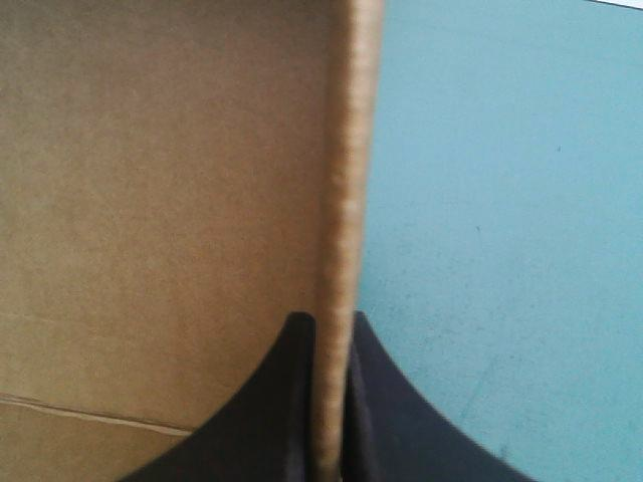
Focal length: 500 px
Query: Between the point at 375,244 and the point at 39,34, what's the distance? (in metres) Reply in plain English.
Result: Estimated: 0.246 m.
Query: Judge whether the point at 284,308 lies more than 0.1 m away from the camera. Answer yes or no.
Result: yes
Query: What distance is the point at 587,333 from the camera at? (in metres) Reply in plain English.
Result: It's roughly 0.329 m from the lens.
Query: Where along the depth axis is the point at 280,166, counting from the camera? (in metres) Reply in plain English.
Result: The depth is 0.167 m.
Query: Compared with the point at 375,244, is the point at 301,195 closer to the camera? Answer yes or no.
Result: yes
